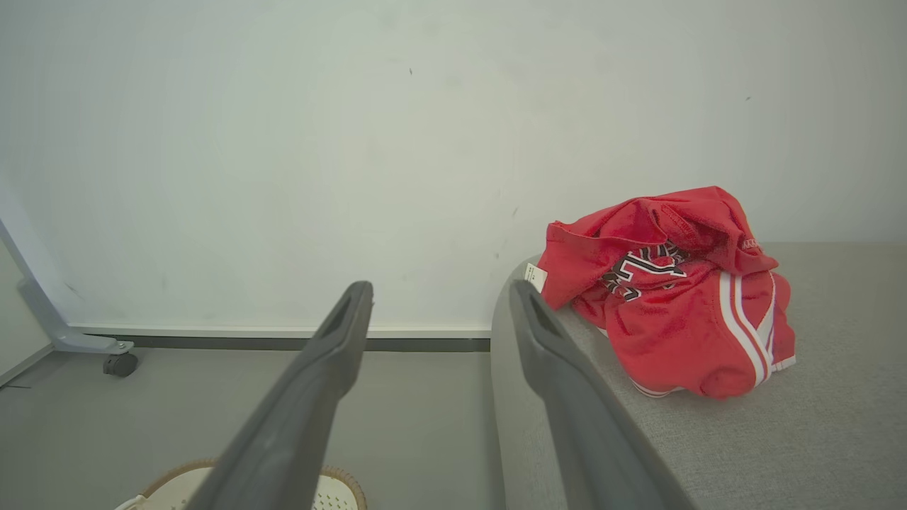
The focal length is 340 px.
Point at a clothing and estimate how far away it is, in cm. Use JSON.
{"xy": [660, 266], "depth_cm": 29.7}
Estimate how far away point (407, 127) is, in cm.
59.6
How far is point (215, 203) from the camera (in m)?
0.674
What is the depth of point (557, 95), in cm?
56.1
